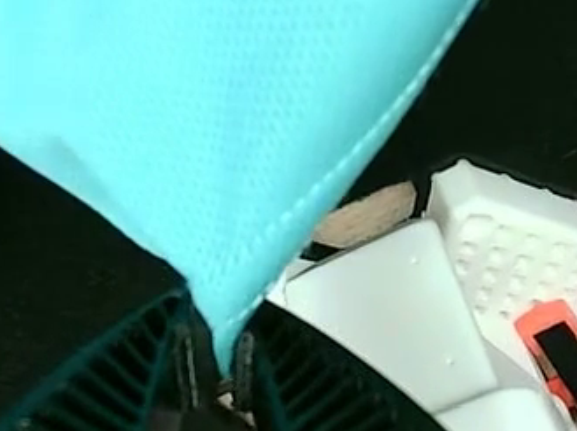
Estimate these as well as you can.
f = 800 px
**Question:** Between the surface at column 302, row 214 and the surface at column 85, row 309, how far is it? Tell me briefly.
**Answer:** About 14.4 cm, straight-line.

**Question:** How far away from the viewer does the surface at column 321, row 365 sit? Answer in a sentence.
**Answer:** That's 10.9 cm.

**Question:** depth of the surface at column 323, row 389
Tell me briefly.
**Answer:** Somewhere near 10.5 cm.

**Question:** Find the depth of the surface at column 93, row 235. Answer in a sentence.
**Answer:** It's roughly 23.9 cm from the lens.

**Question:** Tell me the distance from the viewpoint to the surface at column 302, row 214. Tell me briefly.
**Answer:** About 12.9 cm.

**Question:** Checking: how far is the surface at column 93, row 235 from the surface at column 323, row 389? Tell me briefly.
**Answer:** Just about 14.9 cm.

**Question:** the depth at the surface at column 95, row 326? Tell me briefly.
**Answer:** About 25.6 cm.

